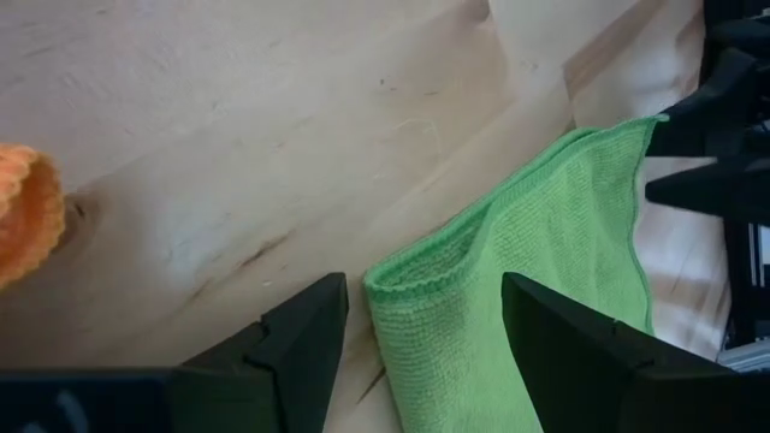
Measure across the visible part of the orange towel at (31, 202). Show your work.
Real span ≈ 2.0 cm
Opposite edges: (31, 149), (31, 270)
Apparent span = 270 - 149 = 121 px
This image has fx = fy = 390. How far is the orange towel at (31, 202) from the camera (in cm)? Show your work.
Depth = focal length * real span / apparent span = 390 * 2.0 / 121 = 6.4 cm
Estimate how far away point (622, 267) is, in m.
0.23
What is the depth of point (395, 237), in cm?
12.1
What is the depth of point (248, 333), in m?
0.07
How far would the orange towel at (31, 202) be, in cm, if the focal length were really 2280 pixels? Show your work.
Depth = focal length * real span / apparent span = 2280 * 2.0 / 121 = 37.7 cm
